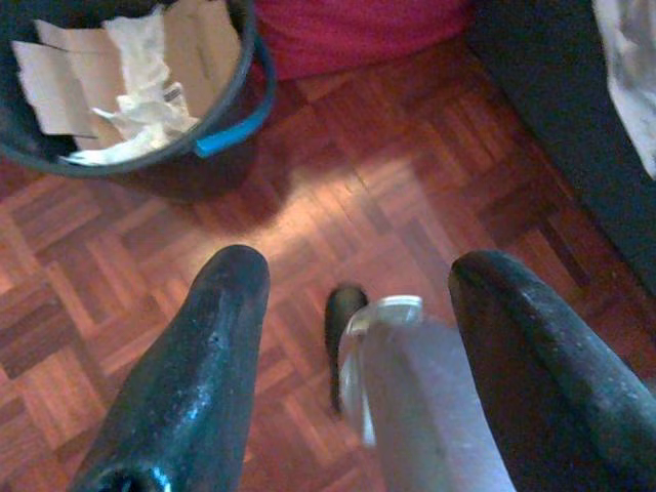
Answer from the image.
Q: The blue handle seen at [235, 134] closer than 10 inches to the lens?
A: no
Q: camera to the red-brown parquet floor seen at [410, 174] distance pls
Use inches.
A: Approximately 26.1 inches.
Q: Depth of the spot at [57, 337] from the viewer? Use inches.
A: It's about 24.6 inches away.
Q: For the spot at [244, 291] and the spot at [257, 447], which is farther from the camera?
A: That would be the spot at [257, 447].
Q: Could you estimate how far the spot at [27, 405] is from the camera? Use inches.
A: It's 24.1 inches away.
